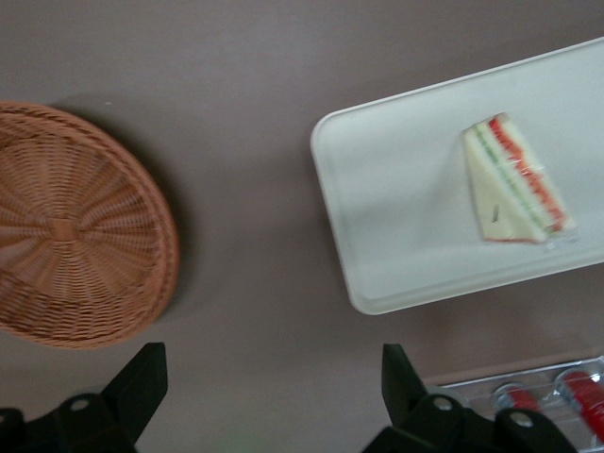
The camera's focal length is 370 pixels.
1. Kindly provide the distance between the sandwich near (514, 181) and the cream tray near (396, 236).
The distance is about 14.4 cm.
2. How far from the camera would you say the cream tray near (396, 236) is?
Depth: 45.8 cm.
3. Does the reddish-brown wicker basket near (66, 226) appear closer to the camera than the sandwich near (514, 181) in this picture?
no
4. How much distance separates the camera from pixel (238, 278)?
It's about 48.0 cm away.
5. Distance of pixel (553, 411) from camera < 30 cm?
no
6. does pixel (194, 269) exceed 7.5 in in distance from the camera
yes
